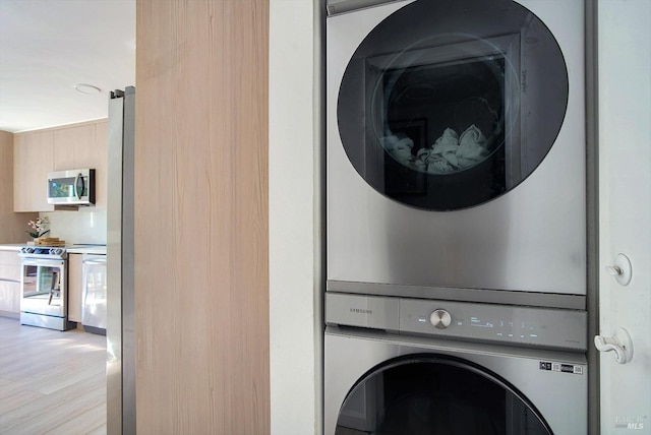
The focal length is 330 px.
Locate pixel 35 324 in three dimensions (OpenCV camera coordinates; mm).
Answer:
(-3617, 1337, 4102)

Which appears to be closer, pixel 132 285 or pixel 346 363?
pixel 346 363

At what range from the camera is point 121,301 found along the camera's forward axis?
4.67ft

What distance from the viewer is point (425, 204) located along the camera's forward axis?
0.72m

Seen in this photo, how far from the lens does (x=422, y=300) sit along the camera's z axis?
2.35 feet

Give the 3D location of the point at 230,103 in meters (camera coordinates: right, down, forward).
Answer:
(-0.28, -0.34, 0.99)

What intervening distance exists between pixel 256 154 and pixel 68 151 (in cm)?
485

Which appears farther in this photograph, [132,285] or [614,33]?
[132,285]

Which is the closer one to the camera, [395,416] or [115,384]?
[395,416]

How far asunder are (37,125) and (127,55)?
3.10m

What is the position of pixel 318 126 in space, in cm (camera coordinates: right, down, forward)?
(-2, -23, 82)

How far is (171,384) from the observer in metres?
1.09

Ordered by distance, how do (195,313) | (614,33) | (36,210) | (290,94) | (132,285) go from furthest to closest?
(36,210) → (132,285) → (195,313) → (290,94) → (614,33)

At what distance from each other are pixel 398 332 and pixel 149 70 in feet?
3.82

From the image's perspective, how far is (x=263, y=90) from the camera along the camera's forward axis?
37.0 inches

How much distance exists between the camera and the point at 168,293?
1097 millimetres

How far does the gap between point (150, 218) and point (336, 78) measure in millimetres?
796

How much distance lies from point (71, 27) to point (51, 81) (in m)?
1.28

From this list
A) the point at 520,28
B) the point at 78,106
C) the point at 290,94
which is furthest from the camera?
the point at 78,106

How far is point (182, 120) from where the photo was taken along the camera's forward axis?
107 centimetres

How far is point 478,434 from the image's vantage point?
0.67 m

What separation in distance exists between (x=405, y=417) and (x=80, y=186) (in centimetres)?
481

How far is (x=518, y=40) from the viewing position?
66cm
